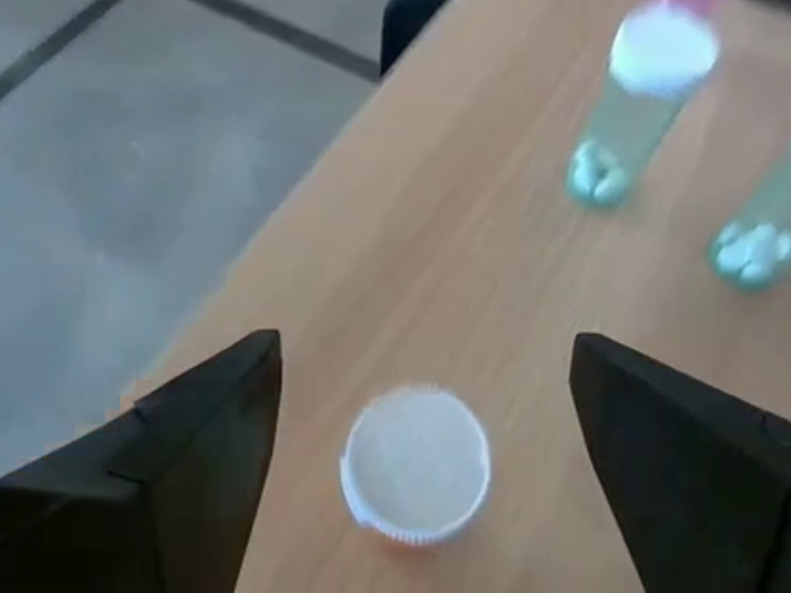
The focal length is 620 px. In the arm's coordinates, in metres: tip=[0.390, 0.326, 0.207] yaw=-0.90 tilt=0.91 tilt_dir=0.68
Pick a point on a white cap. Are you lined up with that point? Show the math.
White cap: pixel (418, 466)
Spot straight below the gripper: (437, 375)
Gap right in the picture ≈ -0.004 m
Gap up in the picture ≈ -0.016 m
Picture right, in the arm's axes = (cos(yaw), sin(yaw)) = (cos(-0.90), sin(-0.90)) = (0.622, -0.783)
Picture up, in the arm's axes = (-sin(yaw), cos(yaw)) = (0.783, 0.622)
Move = gap right × picture right + gap up × picture up = -0.004 × (0.622, -0.783) + (-0.016) × (0.783, 0.622) = (-0.015, -0.007) m
Goal = tip + move = (0.390, 0.326) + (-0.015, -0.007) = (0.375, 0.319) m
Length of the move = √((-0.015)² + (-0.007)²) = 0.017 m
Lined up (within 0.02 m)? 0.017 < 0.02, so yes
